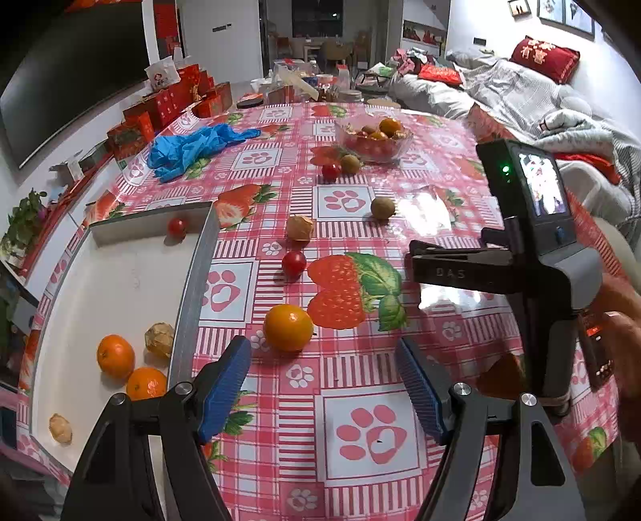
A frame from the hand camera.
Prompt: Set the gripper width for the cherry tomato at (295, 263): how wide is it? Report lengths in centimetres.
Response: Around 2.2 cm.

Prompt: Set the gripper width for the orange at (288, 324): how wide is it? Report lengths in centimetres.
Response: Around 3.4 cm.

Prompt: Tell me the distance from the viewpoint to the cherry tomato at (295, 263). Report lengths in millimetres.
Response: Around 209 mm.

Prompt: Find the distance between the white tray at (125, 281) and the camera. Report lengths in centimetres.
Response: Around 20.9 cm.

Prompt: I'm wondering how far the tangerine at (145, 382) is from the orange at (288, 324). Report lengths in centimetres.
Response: Around 11.3 cm.

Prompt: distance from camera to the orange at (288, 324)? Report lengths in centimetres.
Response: Around 16.1 cm.

